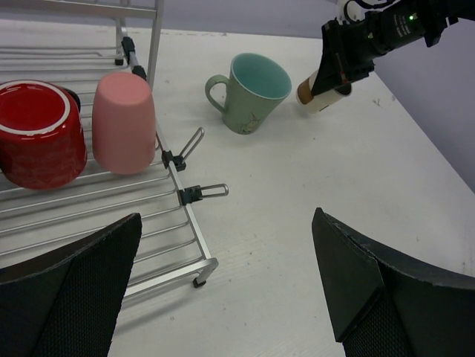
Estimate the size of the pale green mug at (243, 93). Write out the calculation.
True span ≈ 12.6 cm
Endpoints: (223, 114), (275, 62)
Span in the image = sqrt((275 - 223)^2 + (114 - 62)^2) = 74 px
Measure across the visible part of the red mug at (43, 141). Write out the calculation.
True span ≈ 11.3 cm
Endpoints: (43, 82), (43, 189)
Span in the image = 189 - 82 = 107 px
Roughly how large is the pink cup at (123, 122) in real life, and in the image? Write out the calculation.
True span ≈ 12.0 cm
Endpoints: (123, 72), (123, 173)
Span in the image = 173 - 72 = 101 px
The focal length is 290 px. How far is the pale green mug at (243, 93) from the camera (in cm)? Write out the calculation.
Distance = focal length * true span / span in the image = 290 * 12.6 / 74 = 49.4 cm
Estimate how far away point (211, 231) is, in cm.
41.4
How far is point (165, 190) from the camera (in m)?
0.42
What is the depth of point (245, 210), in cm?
44.9
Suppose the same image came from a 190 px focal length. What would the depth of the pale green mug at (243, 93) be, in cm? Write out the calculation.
Distance = focal length * true span / span in the image = 190 * 12.6 / 74 = 32.4 cm
